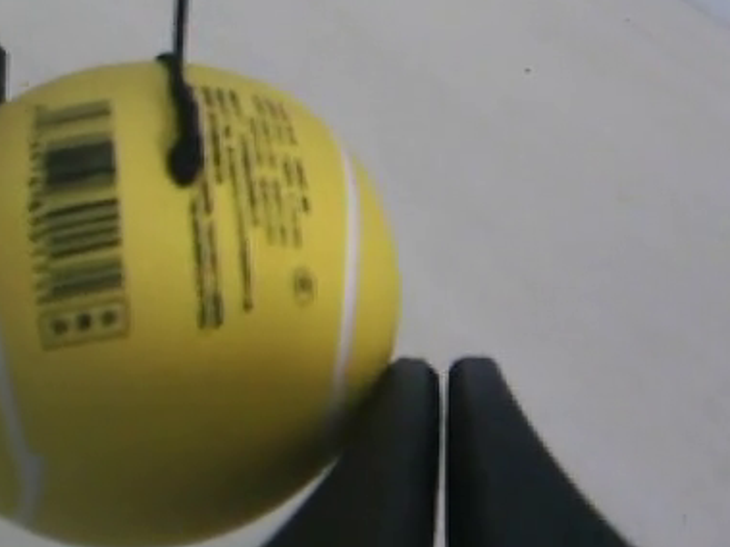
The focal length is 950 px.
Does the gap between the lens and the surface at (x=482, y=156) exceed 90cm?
No
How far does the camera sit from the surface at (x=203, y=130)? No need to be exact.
11cm
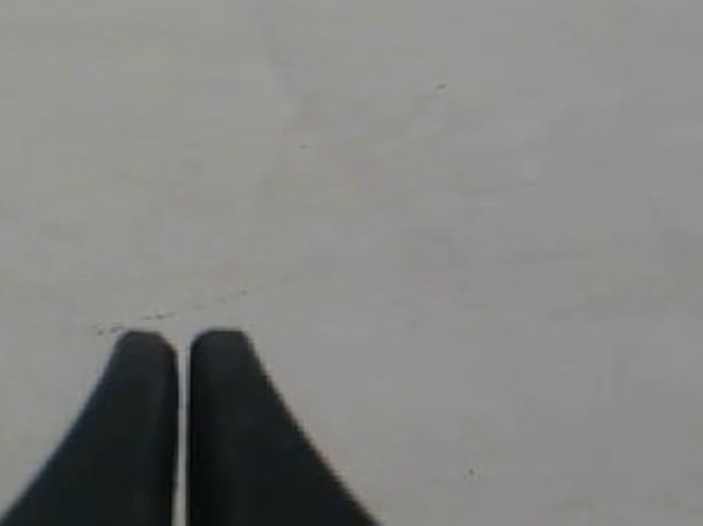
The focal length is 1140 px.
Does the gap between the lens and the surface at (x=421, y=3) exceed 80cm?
No
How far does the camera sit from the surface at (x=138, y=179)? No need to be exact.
37cm
